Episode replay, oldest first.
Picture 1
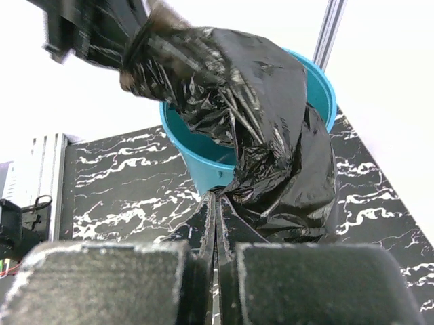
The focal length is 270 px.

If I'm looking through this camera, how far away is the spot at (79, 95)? 25.2 inches
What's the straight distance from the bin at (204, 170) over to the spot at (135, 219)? 11.8 inches
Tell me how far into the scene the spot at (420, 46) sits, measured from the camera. 17.1 inches
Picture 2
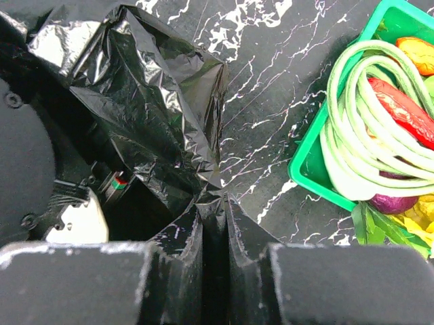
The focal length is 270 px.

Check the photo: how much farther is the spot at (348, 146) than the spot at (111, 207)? 5.6 inches
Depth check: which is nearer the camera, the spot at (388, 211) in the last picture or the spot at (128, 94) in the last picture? The spot at (128, 94) in the last picture
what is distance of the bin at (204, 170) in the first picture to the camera 13.9 inches
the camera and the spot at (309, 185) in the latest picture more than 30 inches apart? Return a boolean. False
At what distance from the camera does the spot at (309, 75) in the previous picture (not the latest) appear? 16.1 inches
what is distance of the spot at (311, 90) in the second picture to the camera 14.8 inches
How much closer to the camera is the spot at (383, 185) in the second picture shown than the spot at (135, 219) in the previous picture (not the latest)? 10.9 inches
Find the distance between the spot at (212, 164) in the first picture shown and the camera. 12.4 inches
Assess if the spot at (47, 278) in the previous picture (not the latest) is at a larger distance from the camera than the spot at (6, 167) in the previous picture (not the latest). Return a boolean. False
